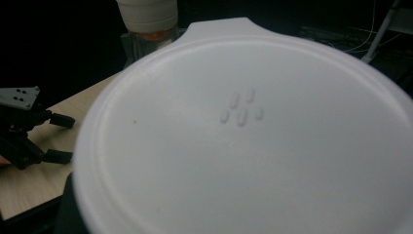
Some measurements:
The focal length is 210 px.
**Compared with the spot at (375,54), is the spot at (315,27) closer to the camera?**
Nope

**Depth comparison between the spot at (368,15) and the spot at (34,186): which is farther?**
The spot at (368,15)

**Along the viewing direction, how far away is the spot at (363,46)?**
2.02 meters

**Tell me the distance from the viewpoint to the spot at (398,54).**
1.90 meters

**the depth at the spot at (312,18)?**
2.28 meters

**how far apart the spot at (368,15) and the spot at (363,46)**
0.30 meters

